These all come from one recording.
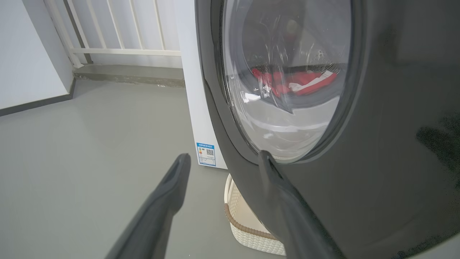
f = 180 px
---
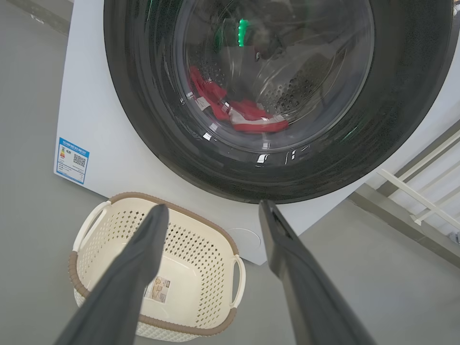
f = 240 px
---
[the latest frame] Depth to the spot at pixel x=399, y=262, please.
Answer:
1.137 m
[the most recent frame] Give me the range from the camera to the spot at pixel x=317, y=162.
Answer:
0.402 m
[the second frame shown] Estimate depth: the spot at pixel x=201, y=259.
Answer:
0.536 m
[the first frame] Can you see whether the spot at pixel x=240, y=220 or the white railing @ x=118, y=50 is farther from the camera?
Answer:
the white railing @ x=118, y=50
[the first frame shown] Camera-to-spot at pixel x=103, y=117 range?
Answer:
0.974 m
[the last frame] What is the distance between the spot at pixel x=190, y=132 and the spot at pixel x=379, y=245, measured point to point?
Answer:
1.176 m
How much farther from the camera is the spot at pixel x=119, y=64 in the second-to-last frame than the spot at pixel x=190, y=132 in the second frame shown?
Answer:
0.912 m
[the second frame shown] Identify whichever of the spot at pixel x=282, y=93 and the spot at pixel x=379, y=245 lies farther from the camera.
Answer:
the spot at pixel x=379, y=245
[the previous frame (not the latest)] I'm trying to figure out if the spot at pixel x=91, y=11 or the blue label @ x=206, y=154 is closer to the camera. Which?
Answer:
the blue label @ x=206, y=154
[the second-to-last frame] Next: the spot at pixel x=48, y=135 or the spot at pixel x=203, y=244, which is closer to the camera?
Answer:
the spot at pixel x=203, y=244
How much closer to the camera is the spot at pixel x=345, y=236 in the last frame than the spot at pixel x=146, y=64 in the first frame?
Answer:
0.263 m
